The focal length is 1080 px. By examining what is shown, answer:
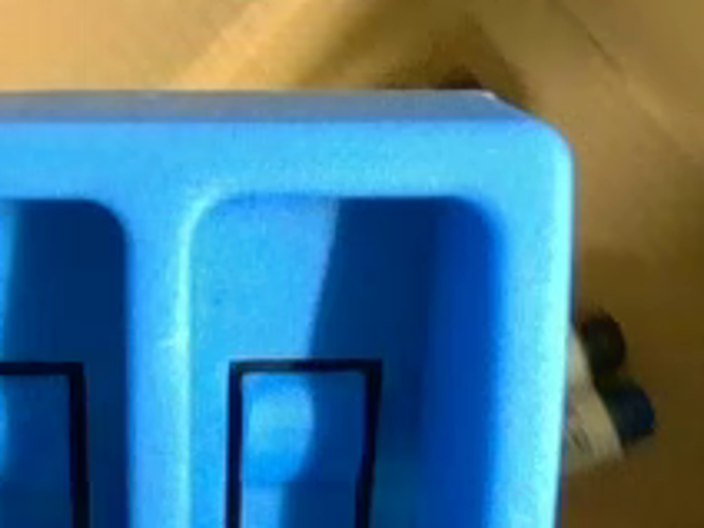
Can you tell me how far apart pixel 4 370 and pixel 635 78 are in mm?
189

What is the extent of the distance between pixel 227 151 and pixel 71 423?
0.02 m

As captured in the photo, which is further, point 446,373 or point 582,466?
point 582,466

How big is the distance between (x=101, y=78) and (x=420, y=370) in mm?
89

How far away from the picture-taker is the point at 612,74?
23.9cm

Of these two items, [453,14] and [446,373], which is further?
[453,14]

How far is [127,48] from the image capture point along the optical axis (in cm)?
14.8

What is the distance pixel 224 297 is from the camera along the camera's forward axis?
0.07 m

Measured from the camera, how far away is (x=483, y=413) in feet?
0.22

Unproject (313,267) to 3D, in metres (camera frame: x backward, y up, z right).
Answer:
(-0.072, 0.000, -0.003)

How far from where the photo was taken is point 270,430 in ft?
0.24

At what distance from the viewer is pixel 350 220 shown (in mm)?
72

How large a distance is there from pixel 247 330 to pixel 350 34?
0.15 metres

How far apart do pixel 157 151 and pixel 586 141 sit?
7.47 inches

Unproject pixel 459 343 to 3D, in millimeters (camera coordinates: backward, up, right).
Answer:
(-71, -5, 7)

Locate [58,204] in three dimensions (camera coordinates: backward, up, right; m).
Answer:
(-0.067, 0.004, -0.019)

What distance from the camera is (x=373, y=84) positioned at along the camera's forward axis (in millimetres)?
239

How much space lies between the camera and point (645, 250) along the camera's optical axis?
24.1 centimetres

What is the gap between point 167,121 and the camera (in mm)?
61
